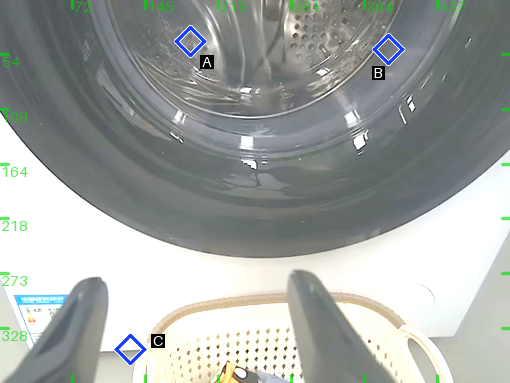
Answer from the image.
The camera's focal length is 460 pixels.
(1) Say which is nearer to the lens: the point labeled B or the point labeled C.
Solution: The point labeled B is in front.
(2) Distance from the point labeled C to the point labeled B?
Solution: ~46.0 cm
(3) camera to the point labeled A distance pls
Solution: It's roughly 41.2 cm from the lens.
